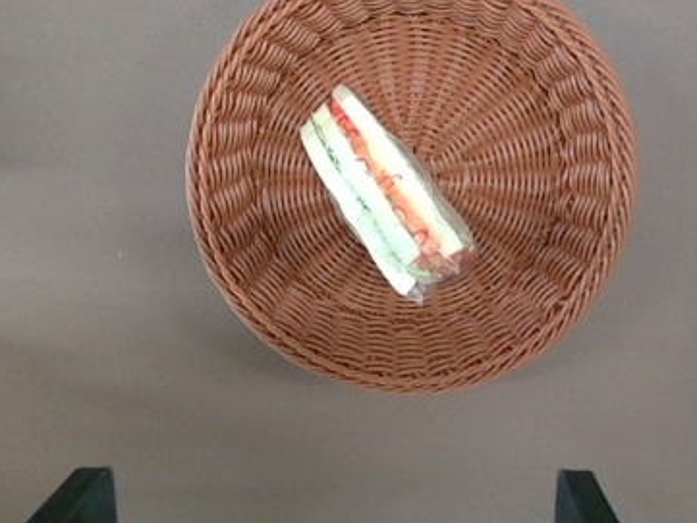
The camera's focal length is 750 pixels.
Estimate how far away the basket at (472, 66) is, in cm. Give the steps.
Real size ≈ 28.9 cm
Edge pixels: (188, 171), (634, 171)
Apparent size = 634 - 188 = 446 px
Distance from the camera = focal length × real size / apparent size = 750 × 28.9 / 446 = 48.6 cm
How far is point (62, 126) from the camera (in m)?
0.53
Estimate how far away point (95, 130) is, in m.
0.53
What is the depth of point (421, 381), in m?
0.52
